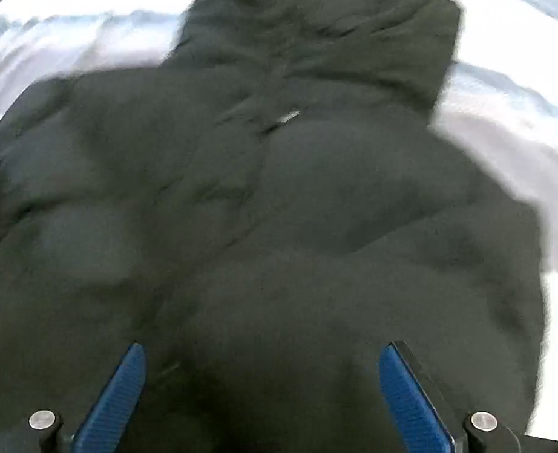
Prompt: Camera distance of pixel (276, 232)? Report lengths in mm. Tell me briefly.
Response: Roughly 258 mm.

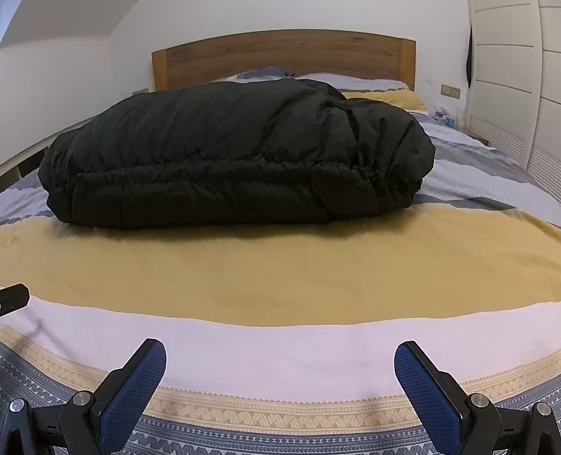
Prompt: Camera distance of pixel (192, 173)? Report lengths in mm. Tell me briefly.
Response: Roughly 233 mm.

